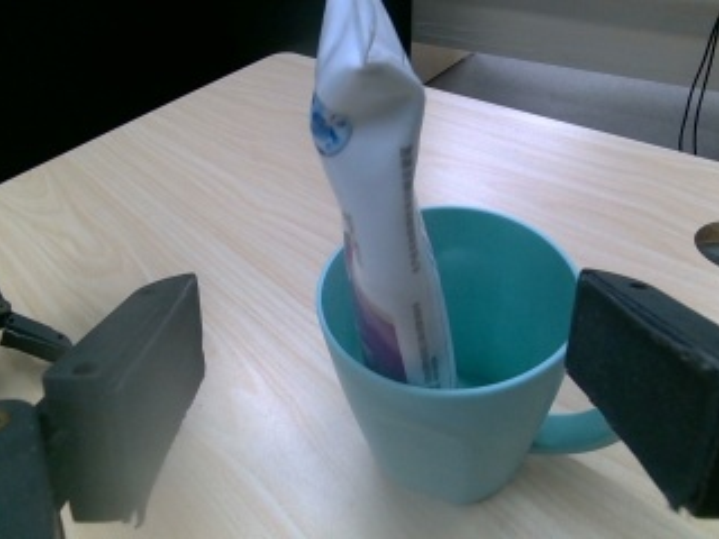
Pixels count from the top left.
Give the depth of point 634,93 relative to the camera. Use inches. 69 inches from the camera.
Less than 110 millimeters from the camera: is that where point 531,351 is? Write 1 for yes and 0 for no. 0
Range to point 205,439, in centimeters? Point 205,439 sits about 25 centimeters away.
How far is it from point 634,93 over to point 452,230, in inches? Roughly 75 inches.
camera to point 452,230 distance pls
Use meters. Point 452,230 sits about 0.20 meters away.
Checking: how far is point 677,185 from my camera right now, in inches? Point 677,185 sits about 14 inches away.
